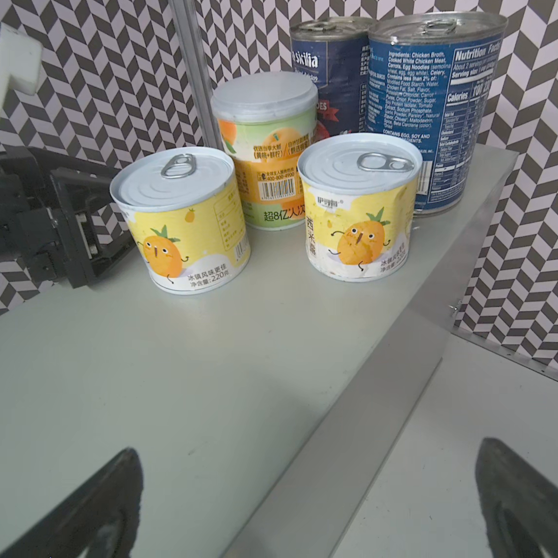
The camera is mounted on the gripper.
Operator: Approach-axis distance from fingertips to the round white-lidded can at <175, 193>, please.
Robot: approx. 13.3 centimeters
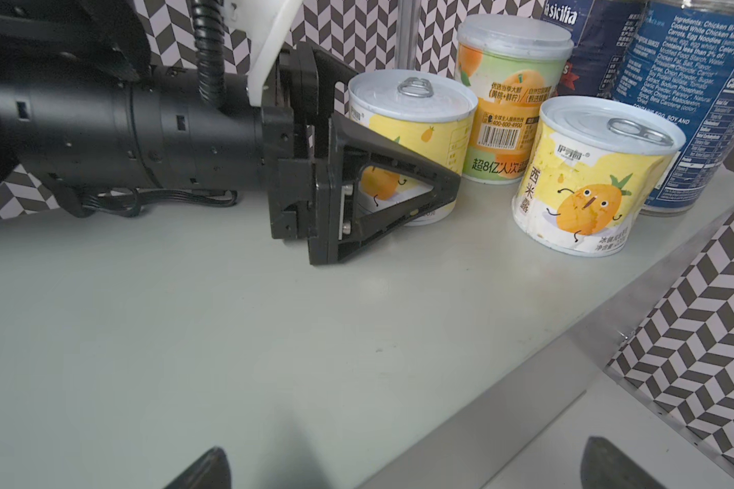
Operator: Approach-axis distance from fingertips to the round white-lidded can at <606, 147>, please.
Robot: approx. 11.5 centimeters
